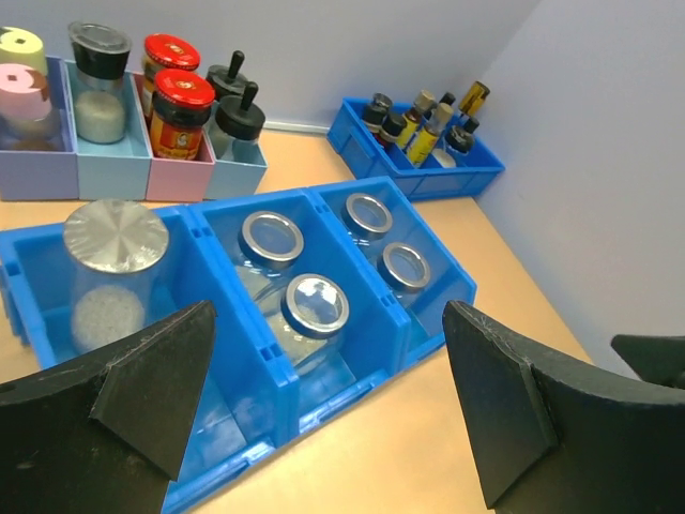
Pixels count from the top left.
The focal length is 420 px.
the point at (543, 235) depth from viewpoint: 33 in
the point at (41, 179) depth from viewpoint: 17 in
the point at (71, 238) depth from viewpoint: 11 in
